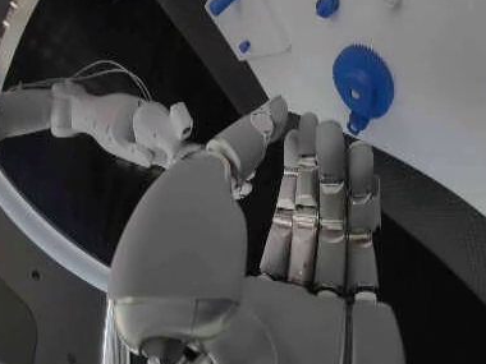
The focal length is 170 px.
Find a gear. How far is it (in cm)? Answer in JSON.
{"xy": [362, 83], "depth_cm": 11.9}
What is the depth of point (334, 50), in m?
0.138
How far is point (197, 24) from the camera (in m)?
0.351
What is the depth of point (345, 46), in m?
0.124
